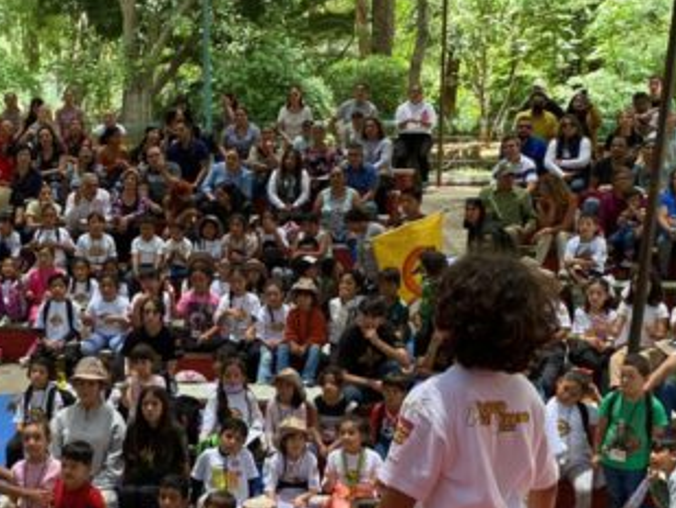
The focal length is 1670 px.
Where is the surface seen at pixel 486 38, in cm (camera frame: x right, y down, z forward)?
(202, -294, 2338)

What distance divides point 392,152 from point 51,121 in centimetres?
322

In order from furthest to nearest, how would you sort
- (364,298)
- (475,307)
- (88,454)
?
(364,298) → (88,454) → (475,307)

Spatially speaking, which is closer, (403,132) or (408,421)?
(408,421)

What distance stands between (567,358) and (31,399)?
2.96 metres

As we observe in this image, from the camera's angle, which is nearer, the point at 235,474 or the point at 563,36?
the point at 235,474

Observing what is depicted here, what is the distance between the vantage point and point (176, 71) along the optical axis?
22.2 meters

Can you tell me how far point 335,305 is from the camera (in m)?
10.6

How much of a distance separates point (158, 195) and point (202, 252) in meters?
1.80

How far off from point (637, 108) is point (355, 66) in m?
7.82

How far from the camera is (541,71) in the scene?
23.2 m

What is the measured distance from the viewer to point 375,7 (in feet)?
74.2

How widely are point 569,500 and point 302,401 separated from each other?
145 centimetres

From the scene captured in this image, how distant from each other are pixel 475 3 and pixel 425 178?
8.77m

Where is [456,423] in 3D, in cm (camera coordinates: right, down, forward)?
(21, 30, 299)

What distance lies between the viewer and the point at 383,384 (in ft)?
28.0

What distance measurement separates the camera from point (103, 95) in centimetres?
2213

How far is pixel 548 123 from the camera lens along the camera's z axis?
45.4 ft

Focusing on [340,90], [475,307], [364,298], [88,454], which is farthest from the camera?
[340,90]

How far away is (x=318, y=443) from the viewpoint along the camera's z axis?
27.2 ft

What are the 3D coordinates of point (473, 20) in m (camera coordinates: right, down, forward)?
(1.83, -3.17, 23.31)

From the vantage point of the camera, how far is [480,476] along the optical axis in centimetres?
299
